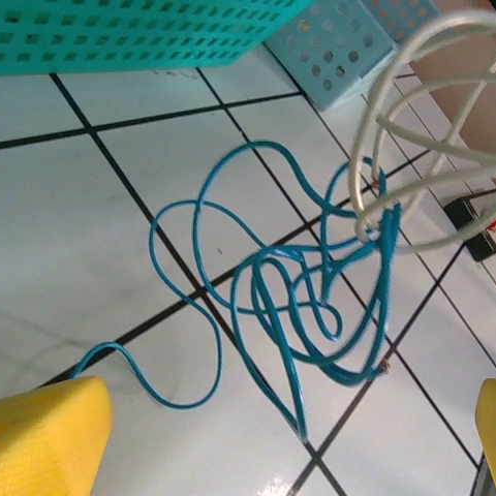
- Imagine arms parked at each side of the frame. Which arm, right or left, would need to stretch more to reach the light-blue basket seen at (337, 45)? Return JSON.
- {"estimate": "left"}
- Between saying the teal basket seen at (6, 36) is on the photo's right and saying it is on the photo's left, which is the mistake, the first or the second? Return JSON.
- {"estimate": "the first"}
